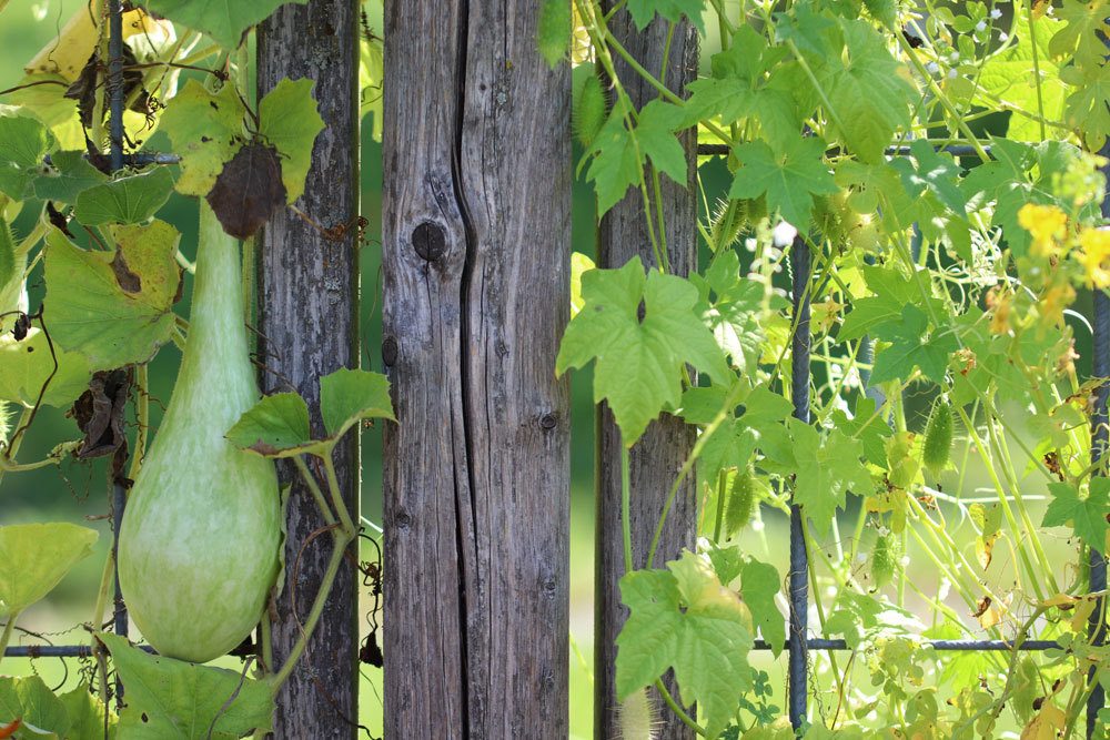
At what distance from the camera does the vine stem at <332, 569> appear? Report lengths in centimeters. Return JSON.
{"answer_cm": 75.9}

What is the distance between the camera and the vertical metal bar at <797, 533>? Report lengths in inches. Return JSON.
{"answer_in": 32.9}

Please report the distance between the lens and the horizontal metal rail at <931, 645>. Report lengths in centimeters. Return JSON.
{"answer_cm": 83.5}

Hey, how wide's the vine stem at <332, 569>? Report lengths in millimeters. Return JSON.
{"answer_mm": 5}

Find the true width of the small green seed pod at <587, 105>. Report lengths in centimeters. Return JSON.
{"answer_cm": 1.6}

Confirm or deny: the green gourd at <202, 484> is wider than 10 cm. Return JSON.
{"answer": false}

